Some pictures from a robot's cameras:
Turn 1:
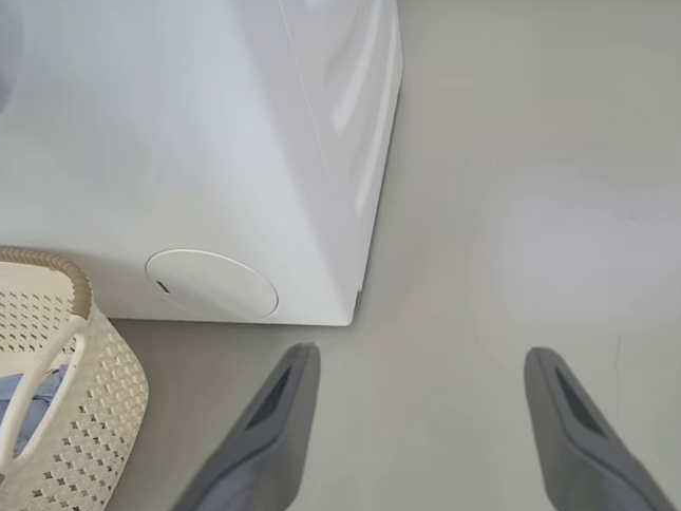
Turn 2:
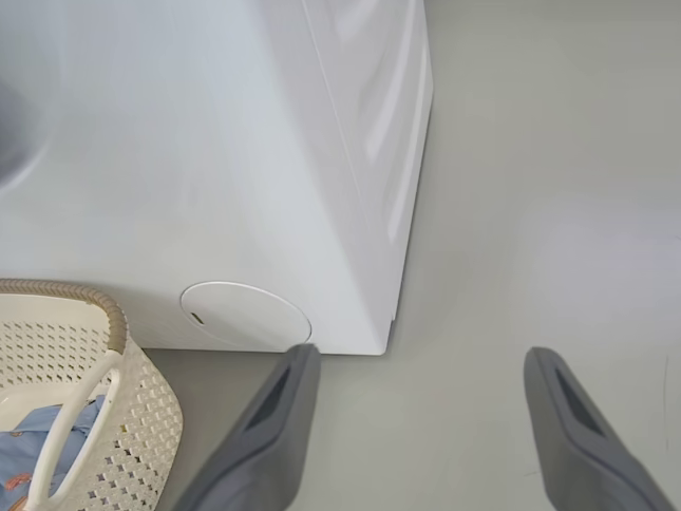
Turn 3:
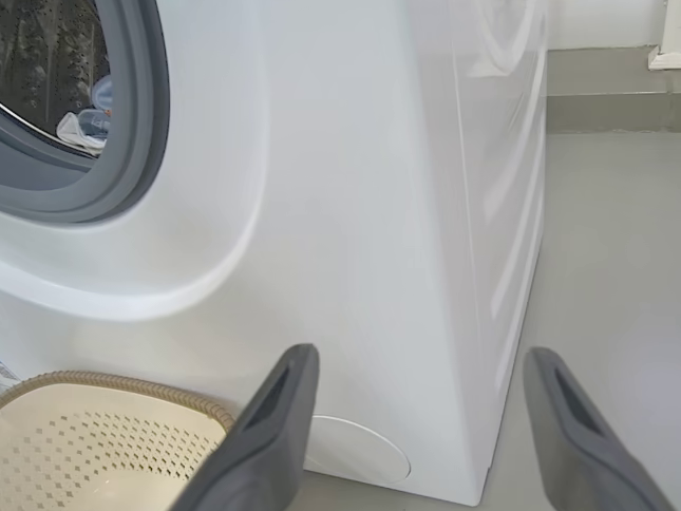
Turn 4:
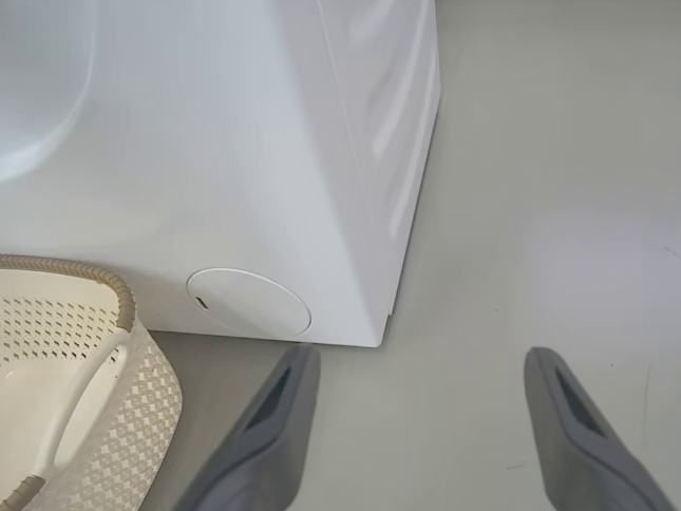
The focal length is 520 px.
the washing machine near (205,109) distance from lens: 11.2 inches.
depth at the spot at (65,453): 13.6 inches.
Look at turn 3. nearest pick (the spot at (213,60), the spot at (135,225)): The spot at (213,60).
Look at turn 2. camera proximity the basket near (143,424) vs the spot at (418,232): The basket near (143,424).
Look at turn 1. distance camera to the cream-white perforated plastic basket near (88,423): 14.7 inches.
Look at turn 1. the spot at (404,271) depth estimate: 19.4 inches.
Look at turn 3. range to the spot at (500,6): 12.1 inches.
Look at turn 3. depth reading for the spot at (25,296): 17.4 inches.
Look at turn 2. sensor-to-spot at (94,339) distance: 17.7 inches.
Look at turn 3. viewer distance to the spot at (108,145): 12.0 inches.
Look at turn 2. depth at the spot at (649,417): 14.1 inches.
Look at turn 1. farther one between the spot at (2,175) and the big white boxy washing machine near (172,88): The spot at (2,175).
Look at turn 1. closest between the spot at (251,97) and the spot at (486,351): The spot at (251,97).
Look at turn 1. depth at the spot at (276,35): 10.8 inches.
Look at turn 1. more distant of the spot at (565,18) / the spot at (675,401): The spot at (565,18).
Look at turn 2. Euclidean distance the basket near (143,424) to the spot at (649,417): 14.7 inches.
